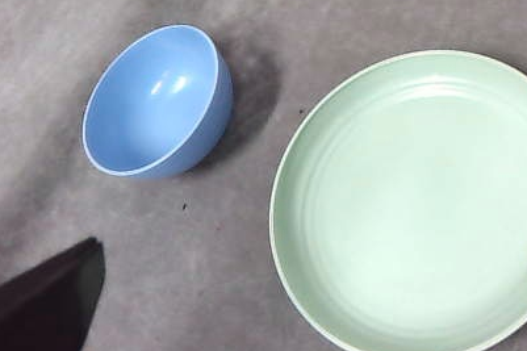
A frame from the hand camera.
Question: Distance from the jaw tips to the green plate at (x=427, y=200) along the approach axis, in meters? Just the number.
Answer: 0.226

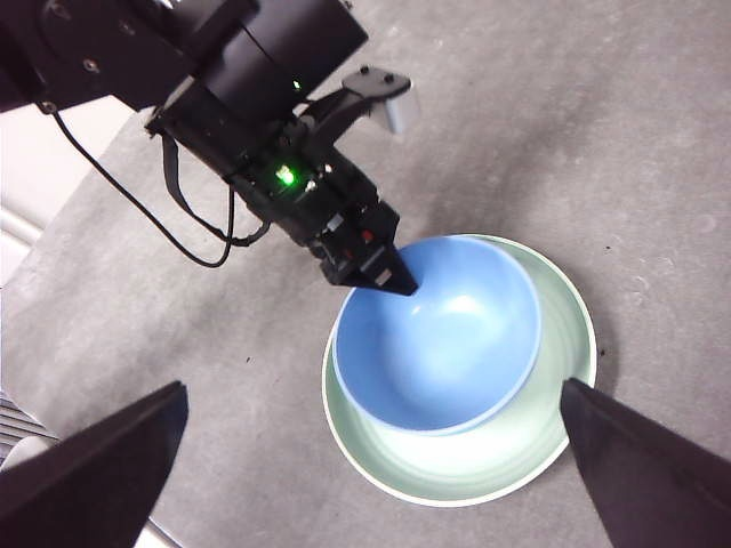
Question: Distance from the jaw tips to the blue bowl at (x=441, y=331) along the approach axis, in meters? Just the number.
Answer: 0.229

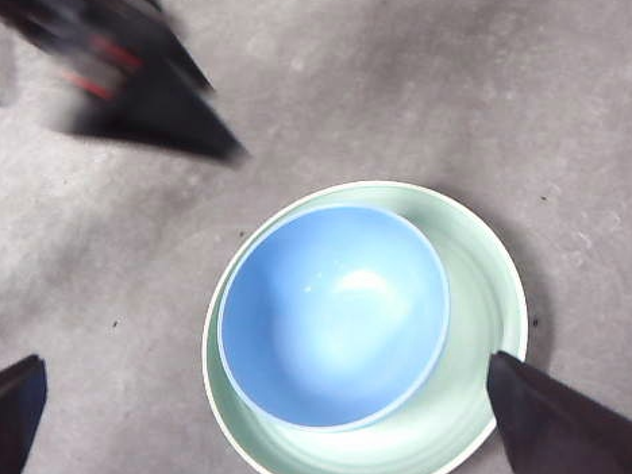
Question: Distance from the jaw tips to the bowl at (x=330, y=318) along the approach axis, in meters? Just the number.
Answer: 0.241

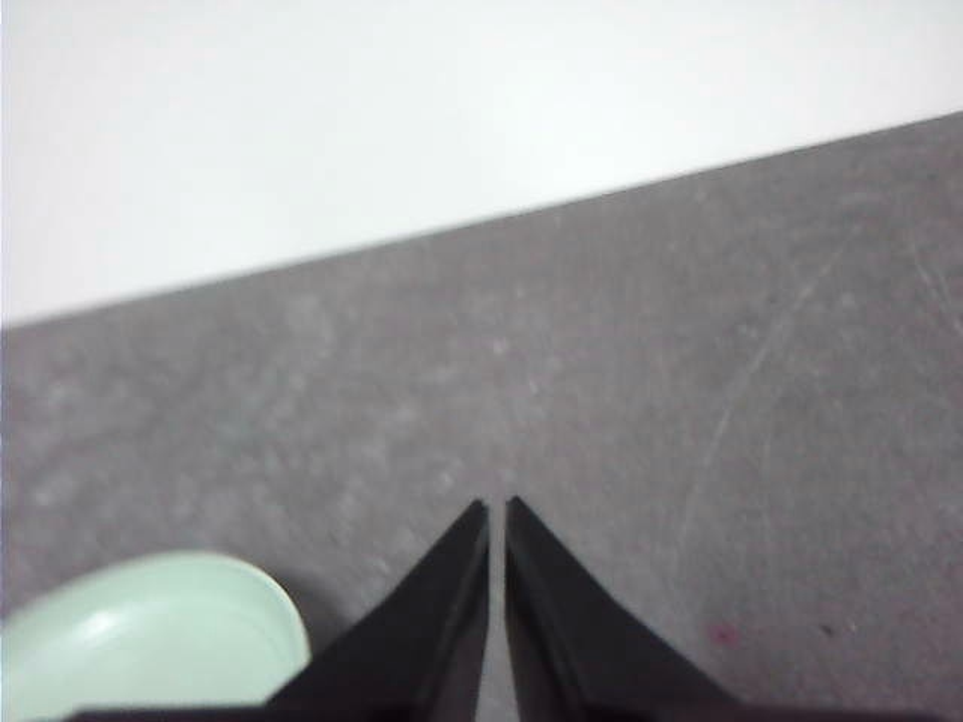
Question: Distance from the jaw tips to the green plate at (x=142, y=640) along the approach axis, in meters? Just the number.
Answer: 0.147

